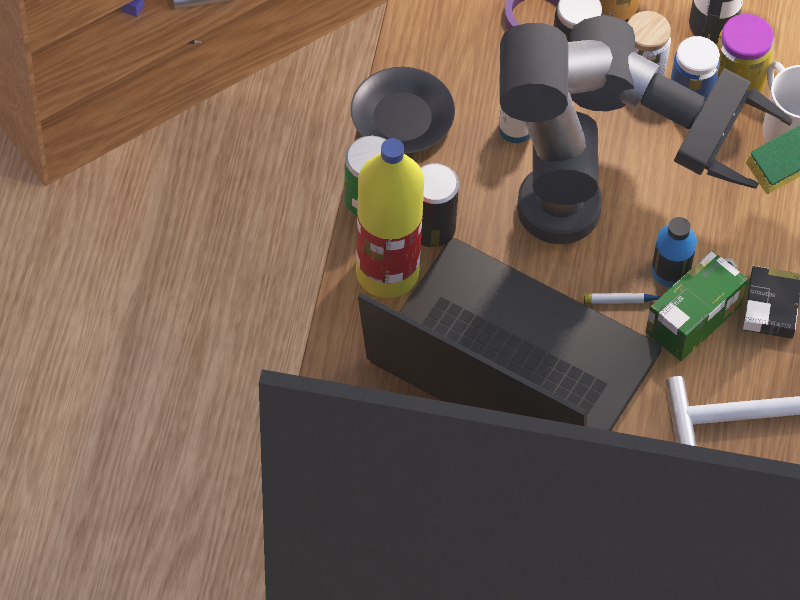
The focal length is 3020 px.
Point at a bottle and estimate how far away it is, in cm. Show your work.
Location: (389, 222)
Edge pixels: (357, 217), (421, 219)
Span in the image = √((421 − 357)² + (219 − 217)²) = 64 px
Physical span ≈ 8.6 cm
Depth = focal length × physical span ÷ span in the image = 3020 × 8.6 ÷ 64 = 405.8 cm
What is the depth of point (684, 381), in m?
4.116
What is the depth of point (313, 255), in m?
5.333
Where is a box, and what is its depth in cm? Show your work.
Location: (696, 305)
Edge pixels: (657, 341), (735, 269)
Span in the image = √((735 − 657)² + (341 − 269)²) = 106 px
Physical span ≈ 14.5 cm
Depth = focal length × physical span ÷ span in the image = 3020 × 14.5 ÷ 106 = 413.1 cm
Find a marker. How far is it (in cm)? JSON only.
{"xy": [618, 298], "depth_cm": 418.7}
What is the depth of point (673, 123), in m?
4.355
